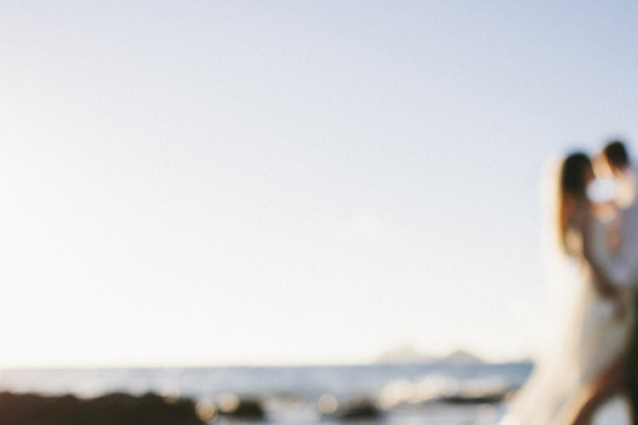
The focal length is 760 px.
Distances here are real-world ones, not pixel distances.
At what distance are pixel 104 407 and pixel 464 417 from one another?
6.92m

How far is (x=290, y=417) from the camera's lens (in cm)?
1491

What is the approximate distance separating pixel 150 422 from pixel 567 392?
15.9 feet

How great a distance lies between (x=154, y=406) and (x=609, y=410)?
21.7 feet

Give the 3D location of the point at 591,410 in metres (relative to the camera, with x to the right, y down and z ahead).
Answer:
(2.13, 1.56, 5.77)

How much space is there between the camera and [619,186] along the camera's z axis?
574 cm

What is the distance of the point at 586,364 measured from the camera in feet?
19.1

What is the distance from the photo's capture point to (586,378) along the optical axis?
581 cm

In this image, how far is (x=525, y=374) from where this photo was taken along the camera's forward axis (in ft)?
176

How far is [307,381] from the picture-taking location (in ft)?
170

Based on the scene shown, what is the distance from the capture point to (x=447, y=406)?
18.2 meters

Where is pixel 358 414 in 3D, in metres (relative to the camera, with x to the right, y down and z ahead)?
(0.68, 3.47, 12.69)

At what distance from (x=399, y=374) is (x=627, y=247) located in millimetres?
66814

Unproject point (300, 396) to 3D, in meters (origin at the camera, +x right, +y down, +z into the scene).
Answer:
(-0.67, 6.86, 27.68)

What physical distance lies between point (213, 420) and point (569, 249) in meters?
9.66

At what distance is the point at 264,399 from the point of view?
25440mm

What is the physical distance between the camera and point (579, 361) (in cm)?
588

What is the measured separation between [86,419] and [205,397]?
64.9ft
